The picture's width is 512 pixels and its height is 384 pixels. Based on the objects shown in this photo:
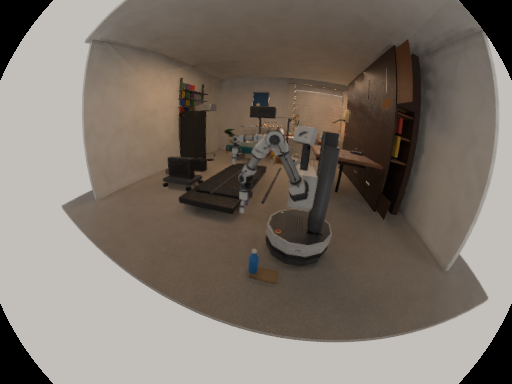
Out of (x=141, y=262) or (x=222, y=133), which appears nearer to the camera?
(x=141, y=262)

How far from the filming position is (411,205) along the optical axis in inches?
71.18

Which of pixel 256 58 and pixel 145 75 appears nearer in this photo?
pixel 145 75

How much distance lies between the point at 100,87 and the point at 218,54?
100.74 inches

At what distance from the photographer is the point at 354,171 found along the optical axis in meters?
3.246

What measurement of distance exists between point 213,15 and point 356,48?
236.7 centimetres

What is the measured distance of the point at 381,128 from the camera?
2009mm

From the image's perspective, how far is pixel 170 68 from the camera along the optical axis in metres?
2.798

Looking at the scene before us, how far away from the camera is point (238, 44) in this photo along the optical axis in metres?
2.367

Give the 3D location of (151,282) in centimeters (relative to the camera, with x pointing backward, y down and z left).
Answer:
(-94.8, 66.7, 77.1)

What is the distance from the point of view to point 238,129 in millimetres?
5641

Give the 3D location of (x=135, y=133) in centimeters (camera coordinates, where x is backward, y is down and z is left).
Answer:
(-251.4, -112.2, 231.1)

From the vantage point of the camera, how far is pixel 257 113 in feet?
11.685

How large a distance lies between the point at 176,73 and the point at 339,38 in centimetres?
356.7

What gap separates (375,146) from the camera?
225.4cm

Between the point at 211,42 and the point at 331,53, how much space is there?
232.1 cm

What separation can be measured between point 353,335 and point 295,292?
0.523 metres

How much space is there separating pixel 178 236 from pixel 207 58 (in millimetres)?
3947

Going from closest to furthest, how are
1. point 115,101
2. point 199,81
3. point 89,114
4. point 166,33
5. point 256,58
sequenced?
point 89,114 → point 166,33 → point 115,101 → point 256,58 → point 199,81

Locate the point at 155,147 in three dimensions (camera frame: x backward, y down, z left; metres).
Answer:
(-3.135, -0.972, 2.194)

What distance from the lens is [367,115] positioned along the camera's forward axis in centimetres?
255.3

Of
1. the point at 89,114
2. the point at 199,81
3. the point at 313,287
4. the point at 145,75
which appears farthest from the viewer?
the point at 199,81

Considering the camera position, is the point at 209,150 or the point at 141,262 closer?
the point at 141,262
